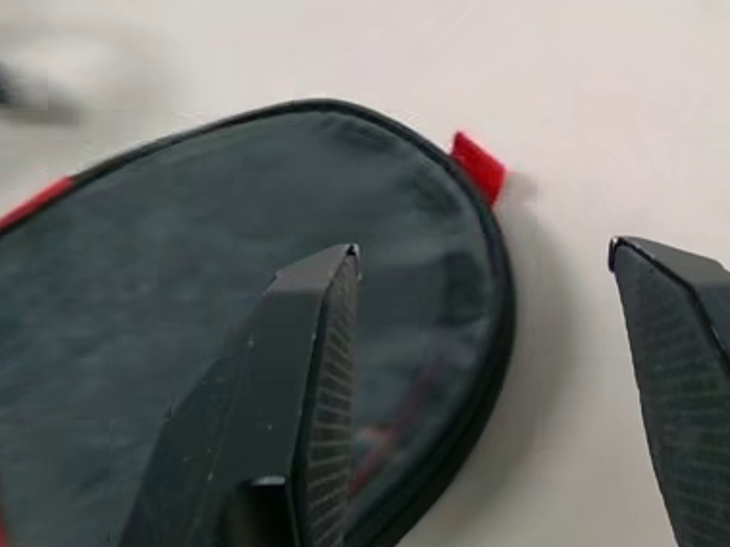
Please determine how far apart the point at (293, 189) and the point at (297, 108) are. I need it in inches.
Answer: 1.6 in
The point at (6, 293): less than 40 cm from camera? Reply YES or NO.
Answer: YES
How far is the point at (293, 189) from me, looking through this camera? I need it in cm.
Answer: 24.7 cm
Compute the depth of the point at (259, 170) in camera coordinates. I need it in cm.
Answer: 25.7 cm
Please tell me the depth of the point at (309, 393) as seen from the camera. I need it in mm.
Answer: 70 mm
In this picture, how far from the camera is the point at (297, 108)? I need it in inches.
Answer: 10.7 in
